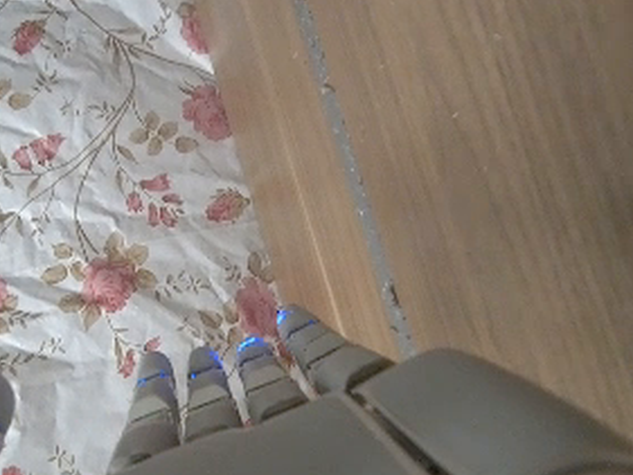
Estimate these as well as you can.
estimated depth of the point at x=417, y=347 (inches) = 10.9
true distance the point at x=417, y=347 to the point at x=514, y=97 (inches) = 5.3
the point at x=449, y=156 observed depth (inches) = 8.4
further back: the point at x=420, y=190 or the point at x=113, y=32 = point at x=113, y=32
